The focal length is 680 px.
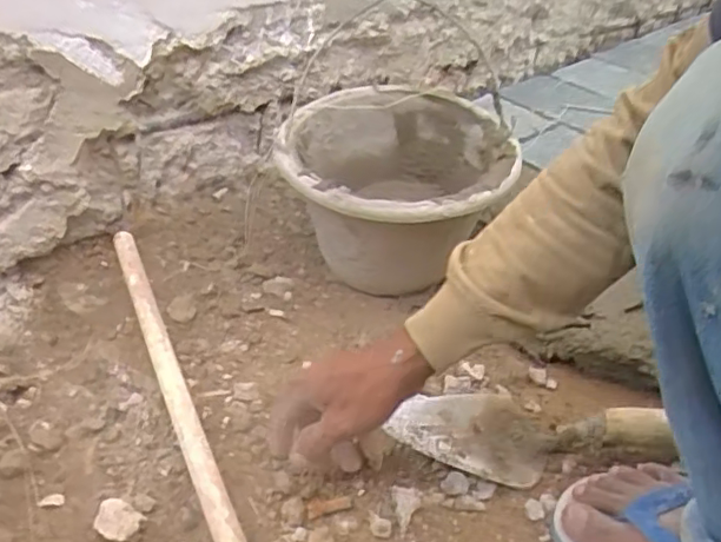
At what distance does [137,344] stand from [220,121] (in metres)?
0.342

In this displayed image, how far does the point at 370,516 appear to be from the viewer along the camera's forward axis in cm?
55.5

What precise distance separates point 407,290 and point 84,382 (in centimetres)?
36.2

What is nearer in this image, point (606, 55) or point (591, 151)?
point (591, 151)

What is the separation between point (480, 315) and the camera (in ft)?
1.558

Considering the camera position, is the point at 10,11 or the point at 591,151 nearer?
the point at 591,151

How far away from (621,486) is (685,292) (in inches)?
11.85

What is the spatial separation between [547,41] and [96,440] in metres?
1.084

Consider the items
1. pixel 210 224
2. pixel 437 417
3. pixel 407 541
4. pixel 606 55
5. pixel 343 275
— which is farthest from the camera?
pixel 606 55

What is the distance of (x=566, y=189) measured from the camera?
45.2 cm

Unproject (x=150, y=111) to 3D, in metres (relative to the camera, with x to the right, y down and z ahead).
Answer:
(-0.259, -0.197, 0.837)

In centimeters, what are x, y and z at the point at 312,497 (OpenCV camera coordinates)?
(-4.0, 18.9, 56.7)

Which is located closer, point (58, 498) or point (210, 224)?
point (58, 498)

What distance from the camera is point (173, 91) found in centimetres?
84.9

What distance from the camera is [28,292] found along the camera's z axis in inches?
31.39

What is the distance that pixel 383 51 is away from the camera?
1.075 meters

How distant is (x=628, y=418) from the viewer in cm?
58.6

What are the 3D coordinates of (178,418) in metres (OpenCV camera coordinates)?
(-0.164, 0.133, 0.610)

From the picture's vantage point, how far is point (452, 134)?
855 mm

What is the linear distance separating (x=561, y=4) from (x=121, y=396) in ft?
3.449

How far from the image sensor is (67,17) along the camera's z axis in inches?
27.88

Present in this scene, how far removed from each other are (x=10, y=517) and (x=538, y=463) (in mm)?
444

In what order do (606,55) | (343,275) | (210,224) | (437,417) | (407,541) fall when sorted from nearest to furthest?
(407,541) → (437,417) → (343,275) → (210,224) → (606,55)
